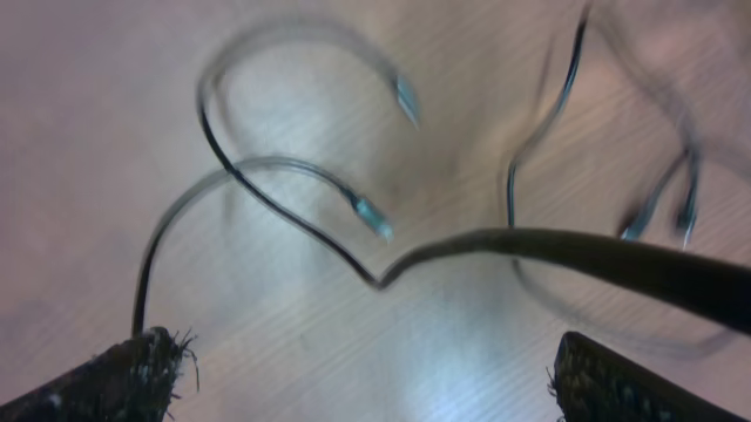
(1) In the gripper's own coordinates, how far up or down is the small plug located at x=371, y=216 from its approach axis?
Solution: 6.2 centimetres down.
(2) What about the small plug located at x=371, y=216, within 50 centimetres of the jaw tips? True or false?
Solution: True.
